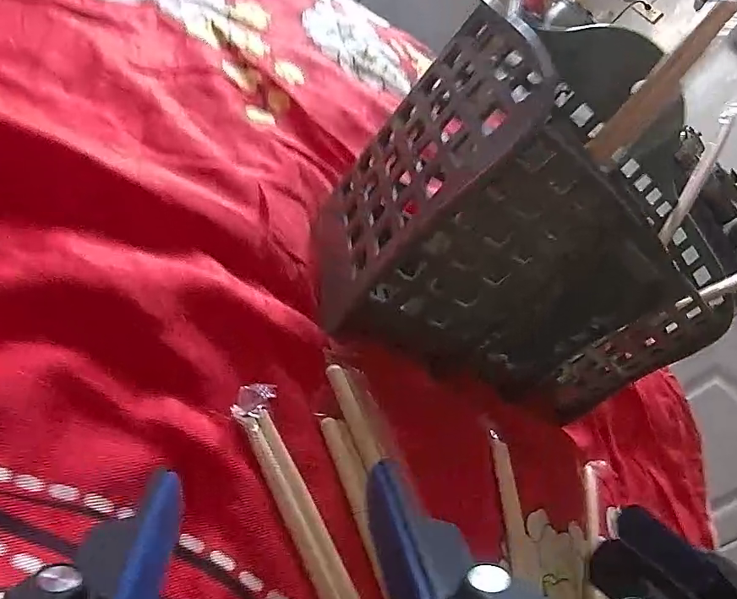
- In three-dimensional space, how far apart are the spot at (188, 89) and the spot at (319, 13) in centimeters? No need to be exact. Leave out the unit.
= 21
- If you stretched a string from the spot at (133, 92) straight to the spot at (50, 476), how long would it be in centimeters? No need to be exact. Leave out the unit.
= 16
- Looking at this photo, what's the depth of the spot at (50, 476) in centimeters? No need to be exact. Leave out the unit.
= 10
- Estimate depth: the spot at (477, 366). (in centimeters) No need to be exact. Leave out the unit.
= 22
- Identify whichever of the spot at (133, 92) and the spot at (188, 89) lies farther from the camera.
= spot at (188, 89)
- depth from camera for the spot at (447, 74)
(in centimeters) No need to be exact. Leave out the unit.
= 17
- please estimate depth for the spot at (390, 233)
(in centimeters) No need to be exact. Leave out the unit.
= 18
